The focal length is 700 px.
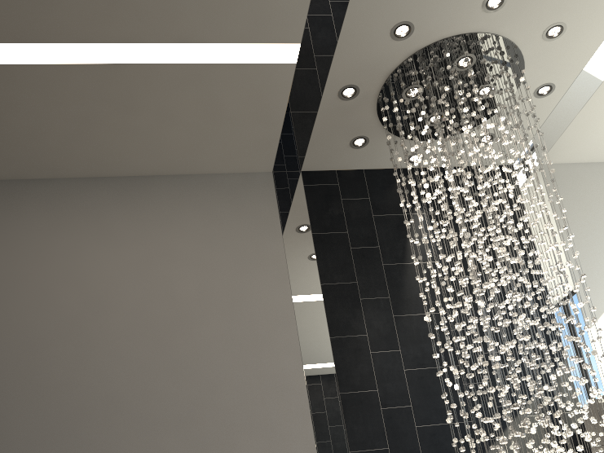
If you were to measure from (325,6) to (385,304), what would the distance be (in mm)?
2616

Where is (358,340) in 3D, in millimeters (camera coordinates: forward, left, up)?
(6614, -534, -1057)

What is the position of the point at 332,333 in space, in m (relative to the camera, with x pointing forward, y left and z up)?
(6.61, -0.30, -0.99)

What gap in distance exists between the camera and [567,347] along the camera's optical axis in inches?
220

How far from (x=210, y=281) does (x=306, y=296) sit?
3.00ft

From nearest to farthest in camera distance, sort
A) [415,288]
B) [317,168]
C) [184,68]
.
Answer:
1. [184,68]
2. [415,288]
3. [317,168]

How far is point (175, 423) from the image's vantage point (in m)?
5.87

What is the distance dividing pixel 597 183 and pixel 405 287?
2642 millimetres

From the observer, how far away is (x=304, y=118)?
22.6 feet

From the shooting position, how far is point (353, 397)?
6296 mm

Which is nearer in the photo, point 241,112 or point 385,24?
point 385,24

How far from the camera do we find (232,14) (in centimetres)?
577

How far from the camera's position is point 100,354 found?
6.09 m

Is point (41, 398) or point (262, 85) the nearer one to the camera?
point (41, 398)

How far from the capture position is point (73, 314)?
20.5ft

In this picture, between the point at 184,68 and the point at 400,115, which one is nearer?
the point at 184,68

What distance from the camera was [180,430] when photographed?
5841 mm

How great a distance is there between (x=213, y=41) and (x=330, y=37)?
929 mm

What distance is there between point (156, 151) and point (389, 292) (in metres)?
2.58

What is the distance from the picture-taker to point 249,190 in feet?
23.9

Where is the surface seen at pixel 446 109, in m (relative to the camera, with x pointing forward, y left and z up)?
(6.63, -1.24, 0.96)

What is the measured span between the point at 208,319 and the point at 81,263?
4.21 ft

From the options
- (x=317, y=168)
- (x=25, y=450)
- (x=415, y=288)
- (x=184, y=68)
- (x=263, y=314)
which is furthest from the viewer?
(x=317, y=168)
